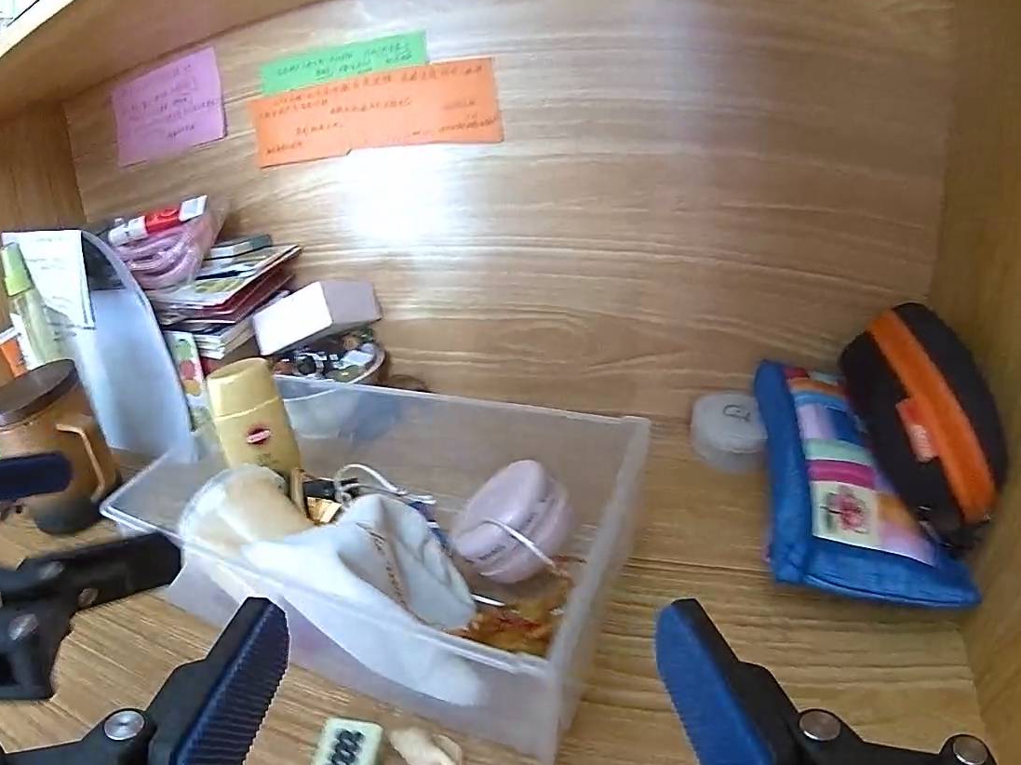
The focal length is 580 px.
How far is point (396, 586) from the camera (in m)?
0.238
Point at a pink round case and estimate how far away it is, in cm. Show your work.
Position in the image: (514, 519)
Edge pixels: (470, 573), (559, 483)
Size in the image = sqrt((559 - 470)**2 + (573 - 483)**2) = 127 px
Real size ~ 6.3 cm
Distance from the camera = focal length * real size / size in the image = 580 * 6.3 / 127 = 28.8 cm
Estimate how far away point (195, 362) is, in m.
0.401
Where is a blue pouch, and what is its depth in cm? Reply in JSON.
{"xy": [849, 496], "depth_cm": 24.5}
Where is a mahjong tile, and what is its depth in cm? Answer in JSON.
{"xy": [347, 761], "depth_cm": 21.1}
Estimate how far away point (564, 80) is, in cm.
31.9
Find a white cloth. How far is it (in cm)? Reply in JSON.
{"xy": [384, 561], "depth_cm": 23.6}
